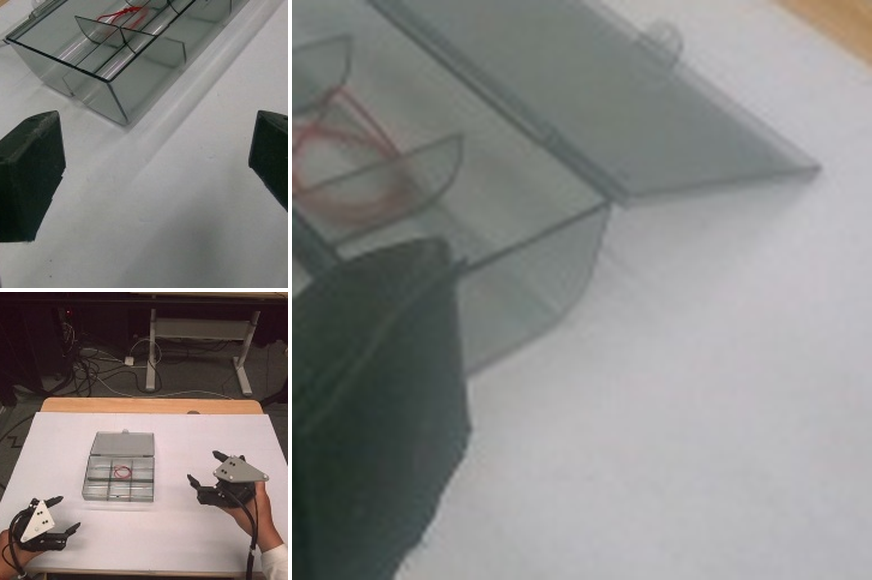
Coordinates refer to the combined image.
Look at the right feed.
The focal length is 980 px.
Prompt: Tell me the distance from the viewpoint to the spot at pixel column 379, row 317. Measure in cm.
Response: 8.4 cm.

Prompt: What distance is the spot at pixel column 649, row 244 from the camera at? Measure in cm.
Response: 32.5 cm.

Prompt: Measure how far the spot at pixel column 379, row 317 and the spot at pixel column 595, row 272 are from each other. Measure in cm.
Response: 23.0 cm.

